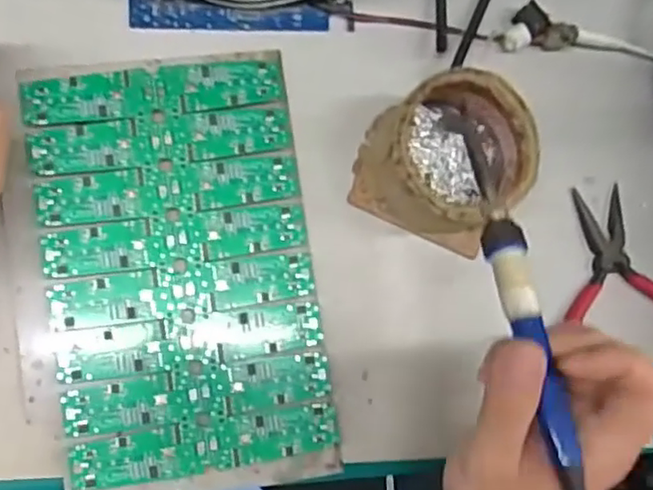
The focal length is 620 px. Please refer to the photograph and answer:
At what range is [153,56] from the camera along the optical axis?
37.0 centimetres

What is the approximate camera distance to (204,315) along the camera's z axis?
1.125 feet

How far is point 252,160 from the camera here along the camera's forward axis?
0.367m

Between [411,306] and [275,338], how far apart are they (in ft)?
0.278

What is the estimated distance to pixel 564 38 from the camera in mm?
429

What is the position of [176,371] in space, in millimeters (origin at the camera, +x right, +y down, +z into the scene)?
(-83, 70, 333)

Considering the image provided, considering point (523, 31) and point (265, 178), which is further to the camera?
point (523, 31)

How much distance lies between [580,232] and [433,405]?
0.488ft

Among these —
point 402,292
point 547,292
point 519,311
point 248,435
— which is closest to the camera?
point 519,311

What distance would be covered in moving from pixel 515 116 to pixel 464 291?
10.2 cm

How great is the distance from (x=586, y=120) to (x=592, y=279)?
0.108 metres

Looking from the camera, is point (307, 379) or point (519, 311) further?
point (307, 379)

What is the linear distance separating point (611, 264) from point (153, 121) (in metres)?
0.289

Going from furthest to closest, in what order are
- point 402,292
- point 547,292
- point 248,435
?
1. point 547,292
2. point 402,292
3. point 248,435

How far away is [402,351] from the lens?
1.227 feet

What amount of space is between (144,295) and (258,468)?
4.62 inches

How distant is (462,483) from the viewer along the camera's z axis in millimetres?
299

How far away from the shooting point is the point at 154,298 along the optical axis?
337mm

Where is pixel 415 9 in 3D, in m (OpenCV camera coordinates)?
(0.053, -0.145, 0.419)

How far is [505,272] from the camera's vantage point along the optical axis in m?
0.314

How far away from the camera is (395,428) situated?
1.198 feet

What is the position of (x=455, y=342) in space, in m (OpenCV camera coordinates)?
(0.072, 0.057, 0.372)
